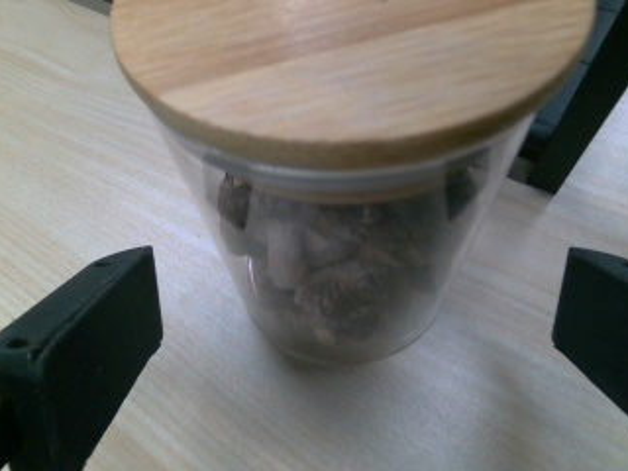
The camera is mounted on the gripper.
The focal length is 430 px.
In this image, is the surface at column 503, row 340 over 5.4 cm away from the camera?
Yes.
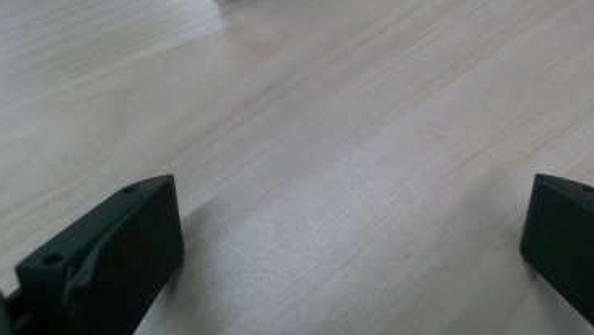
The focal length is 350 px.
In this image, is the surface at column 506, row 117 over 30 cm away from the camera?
No.
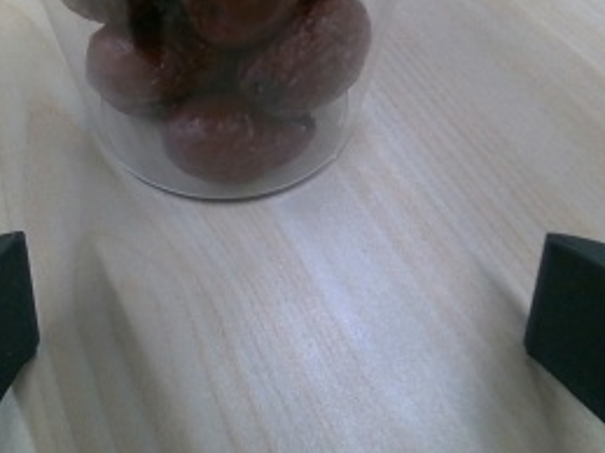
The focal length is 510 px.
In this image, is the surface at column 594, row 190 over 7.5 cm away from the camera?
Yes.
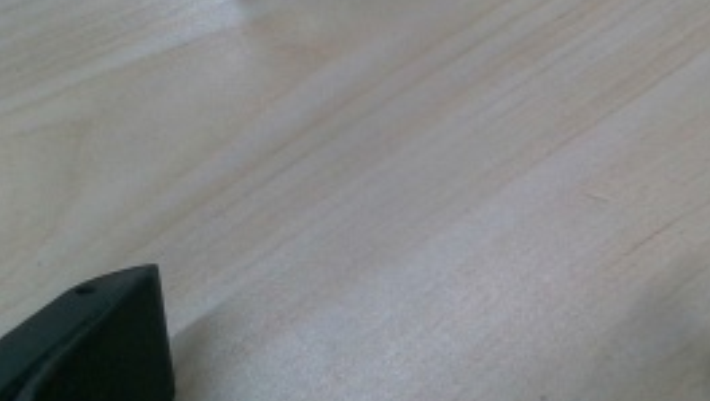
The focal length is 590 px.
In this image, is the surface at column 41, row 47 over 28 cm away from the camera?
No.
